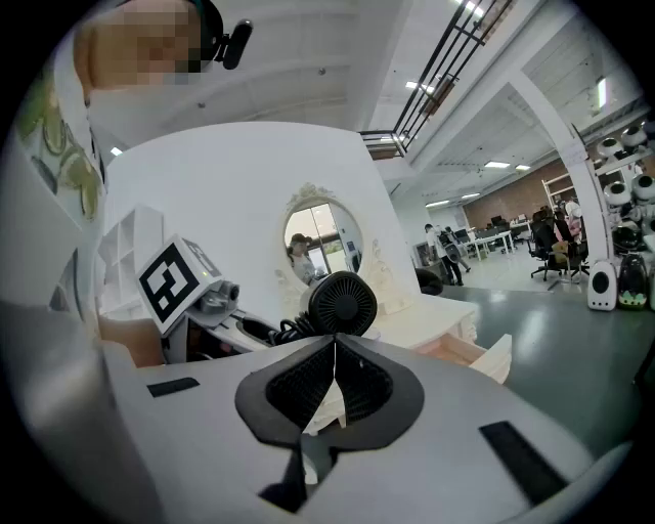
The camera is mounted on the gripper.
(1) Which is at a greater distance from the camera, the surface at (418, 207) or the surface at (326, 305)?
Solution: surface at (418, 207)
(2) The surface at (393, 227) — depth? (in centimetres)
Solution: 90.0
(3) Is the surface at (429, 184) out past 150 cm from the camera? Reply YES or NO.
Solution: YES
